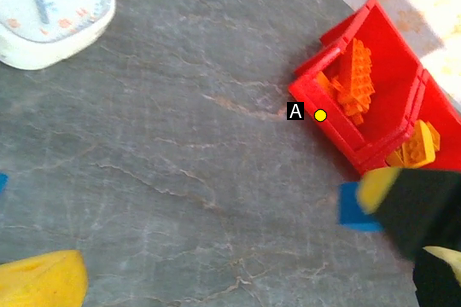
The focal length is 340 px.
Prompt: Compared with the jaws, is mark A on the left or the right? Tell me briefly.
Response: Measured against the claw, mark A lies right.

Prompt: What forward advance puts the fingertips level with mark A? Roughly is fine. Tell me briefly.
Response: The remaining forward travel before the fingers are even with mark A is 11 in.

